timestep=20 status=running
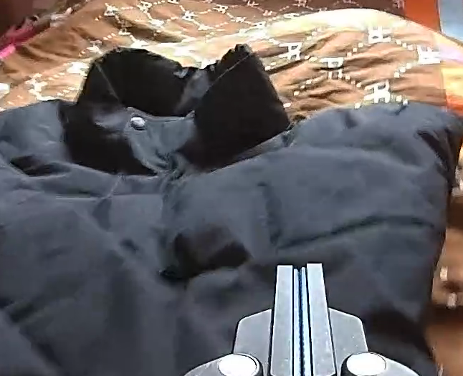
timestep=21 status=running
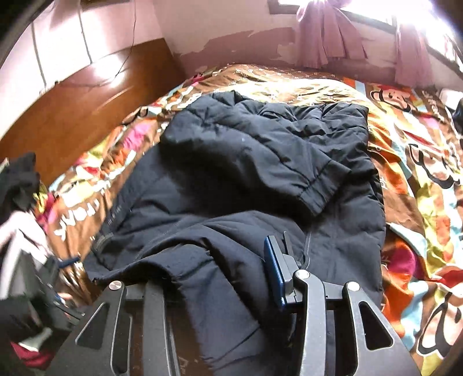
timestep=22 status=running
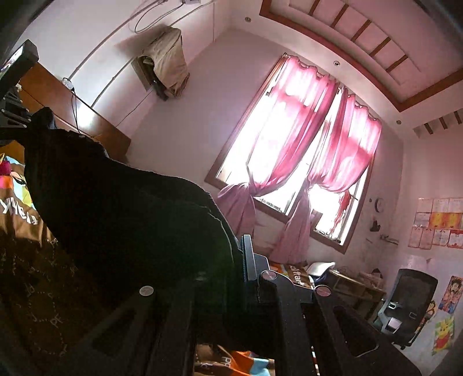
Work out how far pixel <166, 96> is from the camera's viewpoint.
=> Approximately 167.4 cm
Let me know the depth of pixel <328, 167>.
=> Approximately 180.7 cm
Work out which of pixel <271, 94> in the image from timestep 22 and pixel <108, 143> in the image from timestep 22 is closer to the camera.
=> Pixel <108, 143> in the image from timestep 22
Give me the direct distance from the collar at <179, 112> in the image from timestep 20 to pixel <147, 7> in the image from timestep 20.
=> Approximately 56.6 cm
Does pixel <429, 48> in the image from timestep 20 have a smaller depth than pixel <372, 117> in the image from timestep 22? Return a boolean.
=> True
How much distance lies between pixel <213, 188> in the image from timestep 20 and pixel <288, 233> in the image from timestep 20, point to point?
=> Approximately 7.4 cm
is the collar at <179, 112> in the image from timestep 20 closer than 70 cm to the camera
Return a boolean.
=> True
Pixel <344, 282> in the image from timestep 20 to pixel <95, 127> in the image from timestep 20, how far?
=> Approximately 33.8 cm
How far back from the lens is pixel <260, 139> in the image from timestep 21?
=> Approximately 29.6 cm
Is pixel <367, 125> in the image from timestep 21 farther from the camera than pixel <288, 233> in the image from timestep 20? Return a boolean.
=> True
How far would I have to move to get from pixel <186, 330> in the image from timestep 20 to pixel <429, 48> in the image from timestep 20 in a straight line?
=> Approximately 45.9 cm
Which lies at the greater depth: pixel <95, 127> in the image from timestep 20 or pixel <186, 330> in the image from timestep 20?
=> Pixel <95, 127> in the image from timestep 20
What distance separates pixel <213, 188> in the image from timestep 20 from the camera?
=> Approximately 29.8 cm
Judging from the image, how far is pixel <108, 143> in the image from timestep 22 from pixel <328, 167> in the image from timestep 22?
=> Approximately 226.4 cm
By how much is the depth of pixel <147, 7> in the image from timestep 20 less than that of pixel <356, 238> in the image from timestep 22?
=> 90.6 cm
